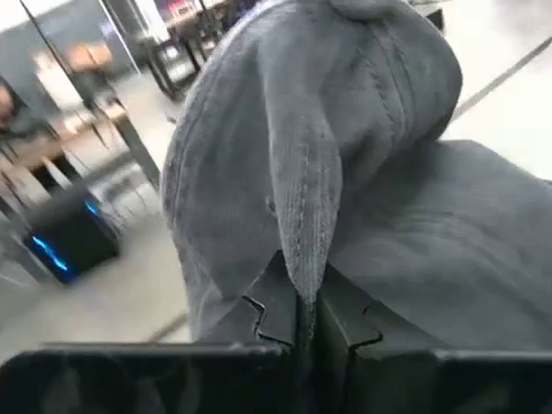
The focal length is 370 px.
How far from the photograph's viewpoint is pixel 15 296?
2772 mm

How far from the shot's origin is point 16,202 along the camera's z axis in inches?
110.33

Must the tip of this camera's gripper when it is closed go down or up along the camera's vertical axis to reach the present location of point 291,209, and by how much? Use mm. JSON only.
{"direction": "up", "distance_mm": 19}

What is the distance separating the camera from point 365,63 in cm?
10.8

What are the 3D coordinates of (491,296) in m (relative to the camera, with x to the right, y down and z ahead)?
(0.072, 0.030, 0.125)

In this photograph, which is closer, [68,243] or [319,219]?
[319,219]

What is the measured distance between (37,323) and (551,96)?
3684 mm

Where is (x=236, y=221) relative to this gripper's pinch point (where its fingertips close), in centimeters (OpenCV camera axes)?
(-1.8, -1.5, 0.5)

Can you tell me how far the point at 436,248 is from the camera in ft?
0.41

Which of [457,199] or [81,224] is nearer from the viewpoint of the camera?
[457,199]

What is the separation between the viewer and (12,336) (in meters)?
2.38

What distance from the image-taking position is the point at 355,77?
0.11 meters

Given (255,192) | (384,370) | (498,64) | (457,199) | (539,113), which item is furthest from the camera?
(498,64)

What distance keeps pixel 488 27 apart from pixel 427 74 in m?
4.41

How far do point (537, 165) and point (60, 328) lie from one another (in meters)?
2.58

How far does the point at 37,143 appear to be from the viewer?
8.592 feet

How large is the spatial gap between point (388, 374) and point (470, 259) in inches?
3.71

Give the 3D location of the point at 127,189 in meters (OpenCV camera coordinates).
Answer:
(-1.270, -0.153, 3.117)

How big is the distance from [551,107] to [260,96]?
2875mm

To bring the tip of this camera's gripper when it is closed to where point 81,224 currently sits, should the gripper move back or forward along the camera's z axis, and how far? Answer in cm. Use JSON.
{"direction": "forward", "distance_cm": 242.0}

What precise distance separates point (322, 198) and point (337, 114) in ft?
0.09

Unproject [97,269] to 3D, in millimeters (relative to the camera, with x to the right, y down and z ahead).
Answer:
(-1326, 463, 2692)

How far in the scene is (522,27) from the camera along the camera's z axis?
11.078 feet

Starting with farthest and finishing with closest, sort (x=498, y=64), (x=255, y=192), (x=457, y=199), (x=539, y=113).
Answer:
(x=498, y=64), (x=539, y=113), (x=457, y=199), (x=255, y=192)

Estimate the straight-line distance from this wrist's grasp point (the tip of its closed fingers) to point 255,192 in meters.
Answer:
0.03

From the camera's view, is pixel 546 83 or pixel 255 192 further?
pixel 546 83

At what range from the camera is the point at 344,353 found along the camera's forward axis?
64mm
